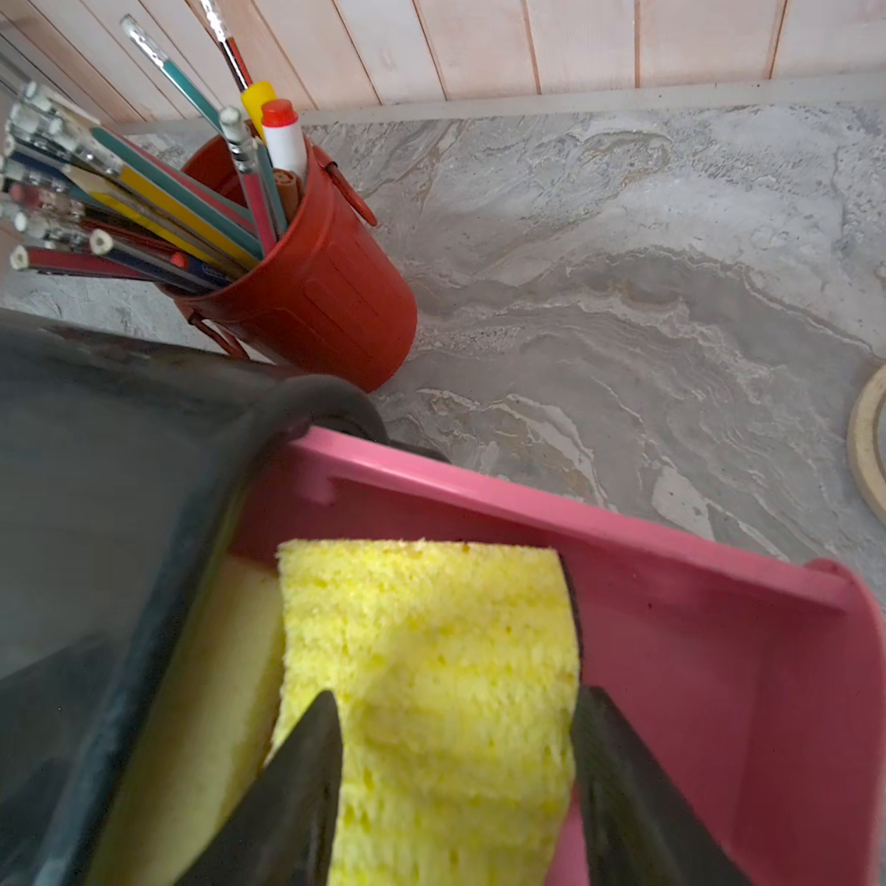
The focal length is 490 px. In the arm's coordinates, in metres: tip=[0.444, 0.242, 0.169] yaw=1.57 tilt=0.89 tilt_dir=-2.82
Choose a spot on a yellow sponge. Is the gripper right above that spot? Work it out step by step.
Yellow sponge: at (435, 615)
Where the gripper would land: (466, 719)
Error right in the picture ≈ -0.005 m
Error up in the picture ≈ 0.018 m
Picture right, in the arm's axes = (cos(yaw), sin(yaw)) = (cos(1.57), sin(1.57)) = (0.001, 1.000)
Picture up, in the arm's axes = (-sin(yaw), cos(yaw)) = (-1.000, 0.001)
Move = error right · picture right + error up · picture up = -0.005 · (0.001, 1.000) + 0.018 · (-1.000, 0.001) = (-0.018, -0.005) m
New position = tip + move = (0.444, 0.242) + (-0.018, -0.005) = (0.426, 0.237) m
Length of the move = √((-0.018)² + (-0.005)²) = 0.019 m
Lined up (within 0.02 m)? 0.019 < 0.02, so yes
